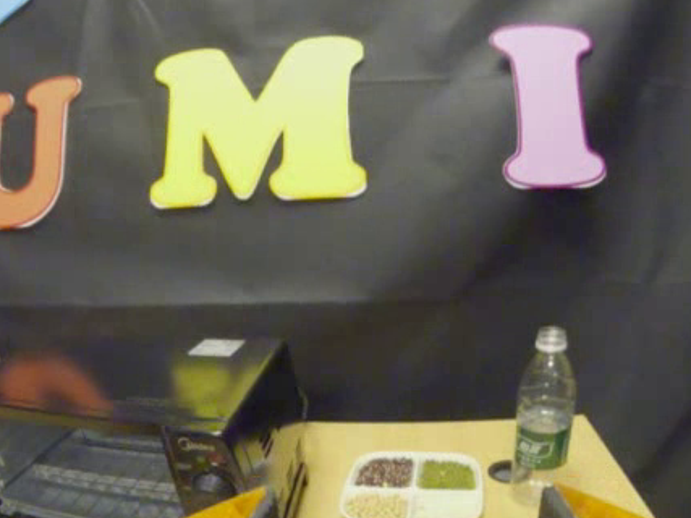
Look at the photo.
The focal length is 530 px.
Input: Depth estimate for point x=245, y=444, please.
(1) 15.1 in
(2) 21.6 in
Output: 1
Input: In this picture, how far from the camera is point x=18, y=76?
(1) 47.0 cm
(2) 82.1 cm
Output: 2
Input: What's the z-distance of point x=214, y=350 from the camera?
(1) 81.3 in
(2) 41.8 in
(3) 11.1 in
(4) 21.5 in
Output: 4
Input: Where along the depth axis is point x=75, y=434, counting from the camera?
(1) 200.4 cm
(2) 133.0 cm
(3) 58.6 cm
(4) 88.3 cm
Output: 3
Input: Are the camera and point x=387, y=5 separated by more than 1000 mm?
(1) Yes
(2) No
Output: 2
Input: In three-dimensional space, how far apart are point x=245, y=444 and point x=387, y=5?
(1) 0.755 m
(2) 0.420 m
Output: 1
